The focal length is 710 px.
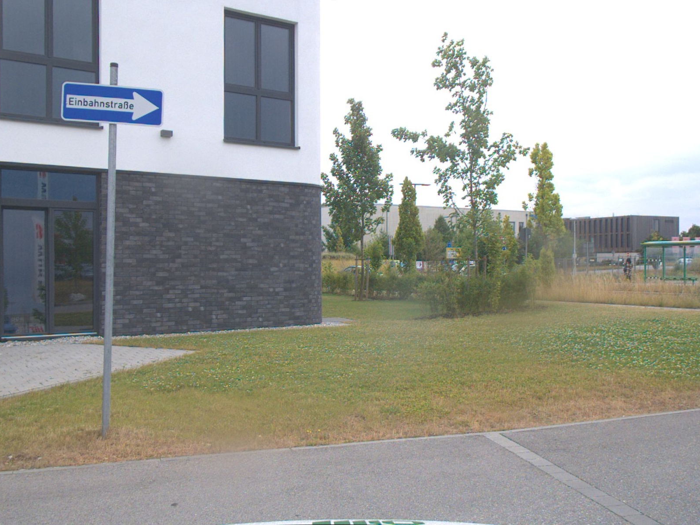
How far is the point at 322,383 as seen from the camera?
8.00 m

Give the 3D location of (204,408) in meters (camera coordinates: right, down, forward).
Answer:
(-1.43, 1.38, 6.95)

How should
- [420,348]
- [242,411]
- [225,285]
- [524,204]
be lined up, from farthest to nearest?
[524,204] > [225,285] > [420,348] > [242,411]

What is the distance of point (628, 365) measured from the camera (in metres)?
8.91

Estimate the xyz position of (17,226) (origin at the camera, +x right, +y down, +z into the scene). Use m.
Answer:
(-5.78, -0.60, 12.13)

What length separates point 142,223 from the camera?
13.0 metres

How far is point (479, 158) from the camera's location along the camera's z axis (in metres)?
18.5

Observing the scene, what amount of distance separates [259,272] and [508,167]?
741cm

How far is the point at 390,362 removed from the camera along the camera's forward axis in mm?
9521

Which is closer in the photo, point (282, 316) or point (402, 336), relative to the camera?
point (402, 336)

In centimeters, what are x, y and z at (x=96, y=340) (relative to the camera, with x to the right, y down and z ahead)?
(-438, 128, 1209)

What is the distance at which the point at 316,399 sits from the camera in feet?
23.7

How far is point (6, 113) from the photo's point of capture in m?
12.0

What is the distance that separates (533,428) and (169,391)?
400 cm

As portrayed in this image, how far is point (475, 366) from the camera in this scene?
8971 mm

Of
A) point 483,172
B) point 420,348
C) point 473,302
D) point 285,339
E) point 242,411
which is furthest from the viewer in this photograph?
point 483,172

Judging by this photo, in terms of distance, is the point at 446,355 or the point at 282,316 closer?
the point at 446,355

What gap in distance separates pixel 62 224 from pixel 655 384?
10.0 meters

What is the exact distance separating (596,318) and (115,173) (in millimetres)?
9969

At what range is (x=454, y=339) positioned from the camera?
38.8ft

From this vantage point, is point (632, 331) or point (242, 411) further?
point (632, 331)

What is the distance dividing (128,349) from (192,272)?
8.74 ft

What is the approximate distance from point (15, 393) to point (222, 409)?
2.47 m
